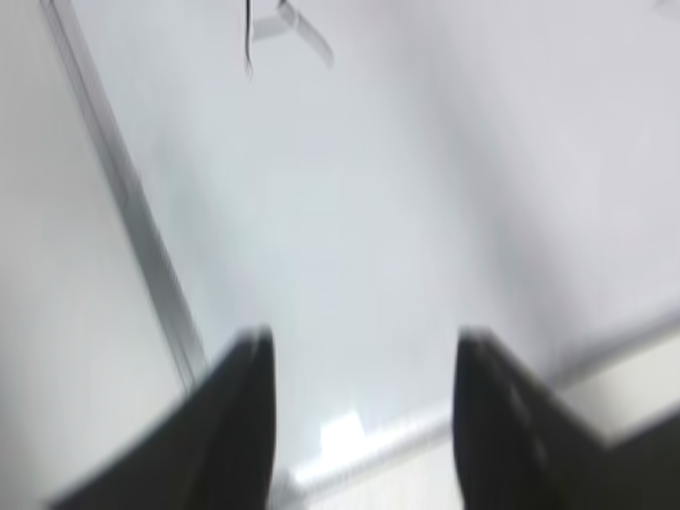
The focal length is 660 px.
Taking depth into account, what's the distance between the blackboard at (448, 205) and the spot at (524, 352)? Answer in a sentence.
The 3D distance between the blackboard at (448, 205) and the spot at (524, 352) comes to 4.5 in.

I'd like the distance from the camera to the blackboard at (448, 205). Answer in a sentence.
The picture puts the blackboard at (448, 205) at a depth of 18.4 in.

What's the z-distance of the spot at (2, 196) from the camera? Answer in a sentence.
Looking through the camera, the spot at (2, 196) is about 16.4 in away.

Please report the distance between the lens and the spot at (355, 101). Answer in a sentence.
The camera sees the spot at (355, 101) at a depth of 18.4 in.

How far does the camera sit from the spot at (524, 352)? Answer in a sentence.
The spot at (524, 352) lies at roughly 18.3 in from the camera.

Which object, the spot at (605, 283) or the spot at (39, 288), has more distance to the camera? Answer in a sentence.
Between the spot at (605, 283) and the spot at (39, 288), the one lying at greater depth is the spot at (605, 283).

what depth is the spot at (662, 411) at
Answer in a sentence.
The depth of the spot at (662, 411) is 18.7 in.

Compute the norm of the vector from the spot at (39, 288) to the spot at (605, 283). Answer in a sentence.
The 3D distance between the spot at (39, 288) and the spot at (605, 283) comes to 15.2 in.

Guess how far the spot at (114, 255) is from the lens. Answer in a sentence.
The spot at (114, 255) appears at a camera distance of 16.7 in.

